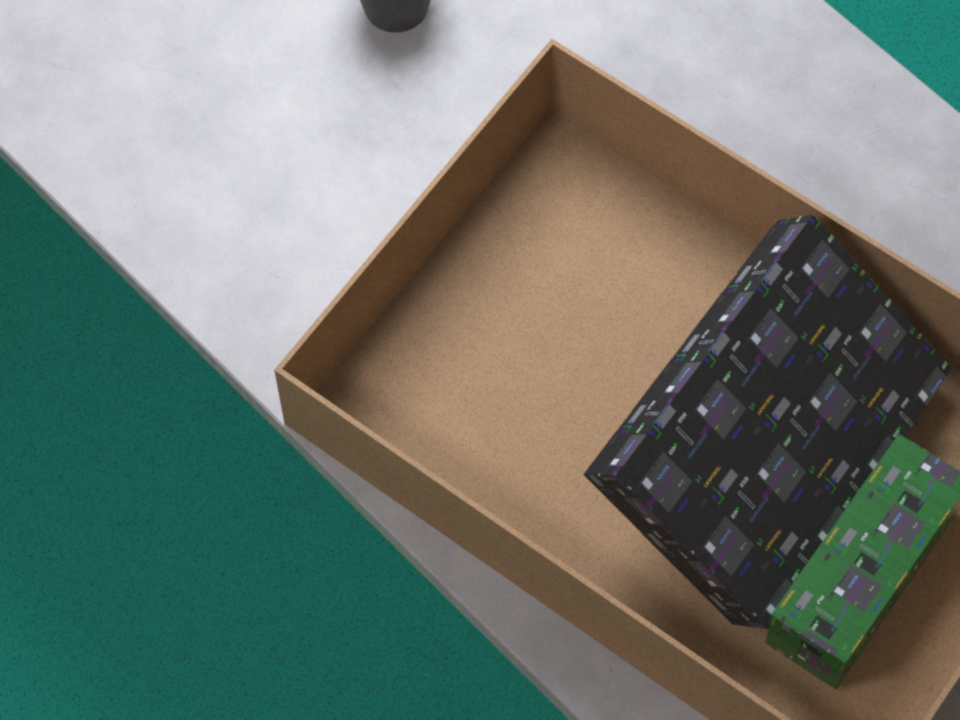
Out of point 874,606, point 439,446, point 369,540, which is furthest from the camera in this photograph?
point 369,540

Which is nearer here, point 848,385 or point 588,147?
point 848,385

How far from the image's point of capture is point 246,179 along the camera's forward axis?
2.137m

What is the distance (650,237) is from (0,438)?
3.244ft

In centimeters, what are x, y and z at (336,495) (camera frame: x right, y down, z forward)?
(-16.9, 16.0, 272.4)

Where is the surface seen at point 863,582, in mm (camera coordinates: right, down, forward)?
(316, 183, 1902)

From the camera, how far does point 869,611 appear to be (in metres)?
1.891

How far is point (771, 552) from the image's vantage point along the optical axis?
1.920 meters

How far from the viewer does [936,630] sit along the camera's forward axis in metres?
1.963

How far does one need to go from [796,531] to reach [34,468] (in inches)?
44.42

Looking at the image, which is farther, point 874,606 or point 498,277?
point 498,277

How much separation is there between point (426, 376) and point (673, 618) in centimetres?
30.8

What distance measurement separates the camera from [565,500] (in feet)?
6.589

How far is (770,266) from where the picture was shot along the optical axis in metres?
1.936

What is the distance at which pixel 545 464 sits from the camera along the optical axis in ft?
6.633

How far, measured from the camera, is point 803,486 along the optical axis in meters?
1.937

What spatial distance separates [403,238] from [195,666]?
819 mm
